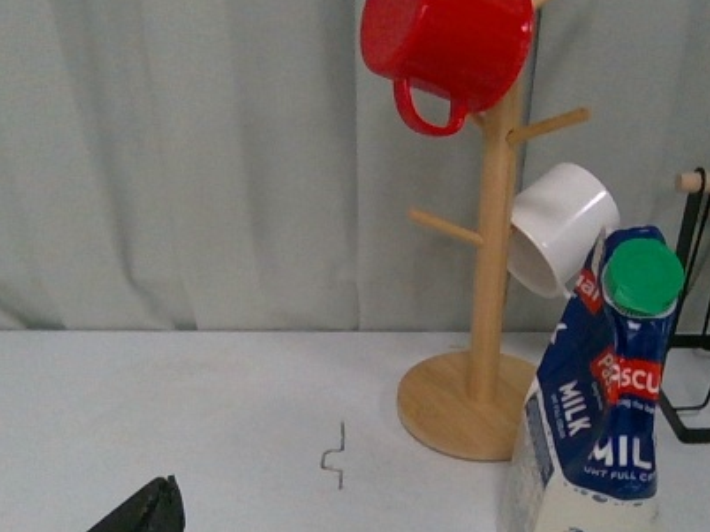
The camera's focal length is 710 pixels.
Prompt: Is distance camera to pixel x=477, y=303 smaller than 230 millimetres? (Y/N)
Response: N

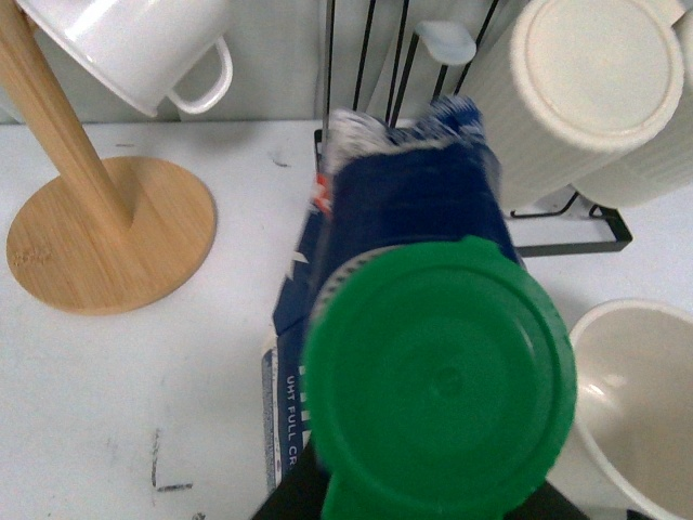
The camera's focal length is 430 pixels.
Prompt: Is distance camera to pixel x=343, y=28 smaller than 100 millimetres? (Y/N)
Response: N

